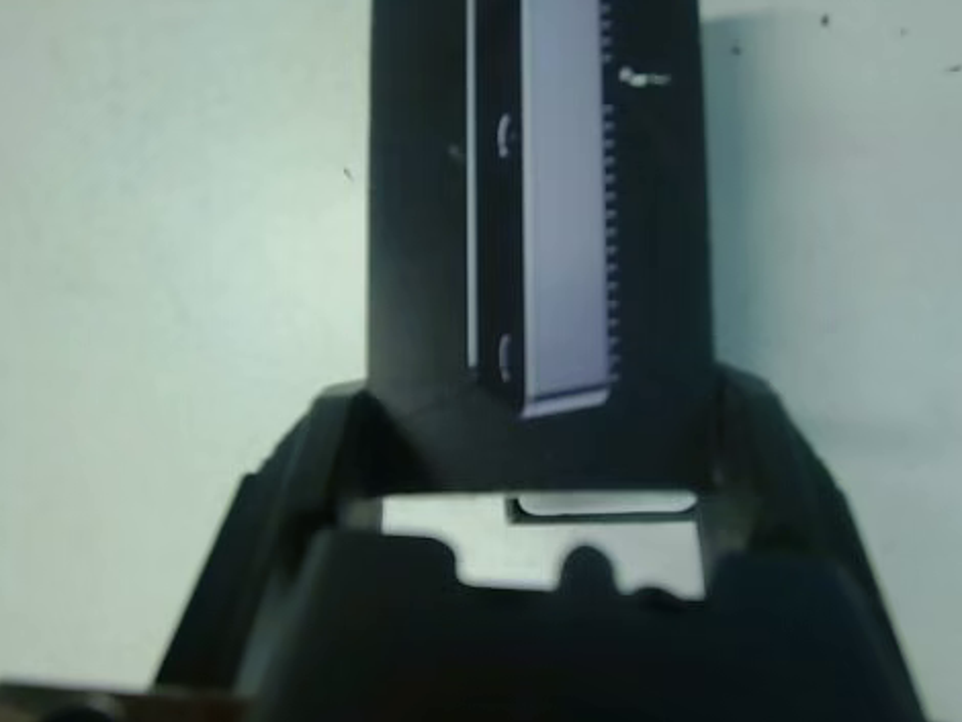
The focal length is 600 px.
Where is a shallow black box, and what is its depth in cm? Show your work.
Position in the image: (543, 334)
Edges: (371, 215), (707, 215)
Span in pixels = 707 - 371 = 336 px
Real span: about 5.7 cm
Distance = focal length * real span / span in pixels = 600 * 5.7 / 336 = 10.2 cm
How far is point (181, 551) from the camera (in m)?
0.200
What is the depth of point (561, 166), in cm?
10.0
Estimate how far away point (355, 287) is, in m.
0.176
